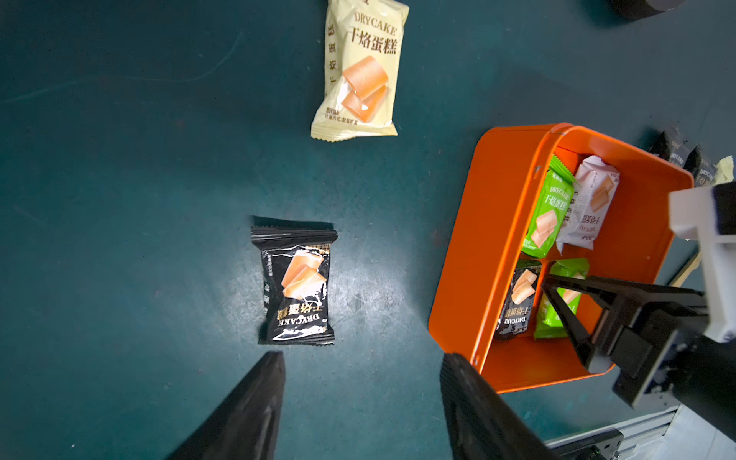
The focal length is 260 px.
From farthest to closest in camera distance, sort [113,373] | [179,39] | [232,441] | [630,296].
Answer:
[630,296]
[113,373]
[179,39]
[232,441]

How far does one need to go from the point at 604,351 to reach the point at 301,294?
0.727 feet

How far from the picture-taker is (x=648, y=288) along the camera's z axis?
187 mm

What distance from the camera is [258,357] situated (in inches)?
7.24

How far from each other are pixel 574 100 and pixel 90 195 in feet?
1.118

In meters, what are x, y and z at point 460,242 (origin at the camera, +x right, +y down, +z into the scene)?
(0.075, 0.014, 0.202)

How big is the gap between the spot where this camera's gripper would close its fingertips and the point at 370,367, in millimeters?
141

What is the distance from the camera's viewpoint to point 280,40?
0.140m

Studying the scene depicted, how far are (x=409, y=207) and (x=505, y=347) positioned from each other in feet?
0.548

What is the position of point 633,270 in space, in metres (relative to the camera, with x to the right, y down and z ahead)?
(0.250, 0.040, 0.238)

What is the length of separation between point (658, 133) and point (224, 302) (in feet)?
1.418

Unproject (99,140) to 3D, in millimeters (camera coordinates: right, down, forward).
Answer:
(-130, -38, 126)

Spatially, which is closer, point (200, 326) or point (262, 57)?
point (262, 57)

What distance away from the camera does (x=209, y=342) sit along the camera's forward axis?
0.556ft

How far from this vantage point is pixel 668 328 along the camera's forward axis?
0.516 ft

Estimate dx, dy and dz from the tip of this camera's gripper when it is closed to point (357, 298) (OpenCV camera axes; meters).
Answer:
(-0.006, 0.003, 0.104)

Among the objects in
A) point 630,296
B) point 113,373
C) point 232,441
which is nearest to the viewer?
point 232,441

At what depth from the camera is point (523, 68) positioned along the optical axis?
7.66 inches

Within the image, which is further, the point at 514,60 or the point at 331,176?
the point at 514,60

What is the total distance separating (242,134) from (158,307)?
0.357 ft

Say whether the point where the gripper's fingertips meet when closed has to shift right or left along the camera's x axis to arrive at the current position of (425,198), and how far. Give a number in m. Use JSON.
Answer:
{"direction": "right", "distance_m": 0.046}

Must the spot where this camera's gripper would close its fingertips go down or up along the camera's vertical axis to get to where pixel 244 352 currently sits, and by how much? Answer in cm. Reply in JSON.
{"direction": "down", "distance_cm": 3.4}

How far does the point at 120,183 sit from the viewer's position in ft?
0.436

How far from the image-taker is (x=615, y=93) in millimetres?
233

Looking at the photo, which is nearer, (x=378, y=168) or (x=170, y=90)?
(x=170, y=90)

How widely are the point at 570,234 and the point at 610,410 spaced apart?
37.7 cm

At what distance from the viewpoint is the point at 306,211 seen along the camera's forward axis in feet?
0.555
